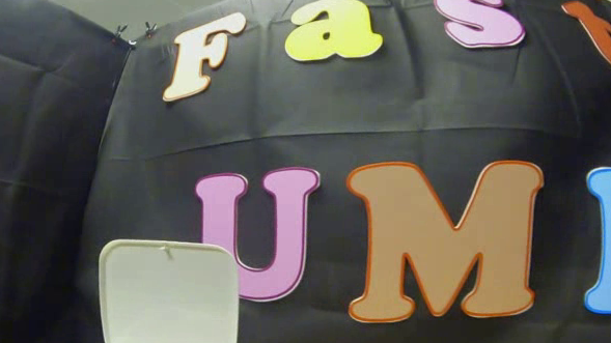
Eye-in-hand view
distance camera to pixel (x=167, y=155) - 807 mm
3D dist pixel (x=249, y=195) to pixel (x=228, y=80) - 347 mm
camera depth of pixel (x=137, y=232) - 771 mm
distance from camera to pixel (x=352, y=79) - 692 mm
deeper object, pixel (x=249, y=195) vs pixel (x=228, y=80) - pixel (x=228, y=80)
straight-line distance pixel (x=167, y=155) to pixel (x=352, y=79) - 483 mm
depth to pixel (x=285, y=307) - 588 mm
est. distance pixel (x=243, y=303) to pixel (x=285, y=307) - 95 mm
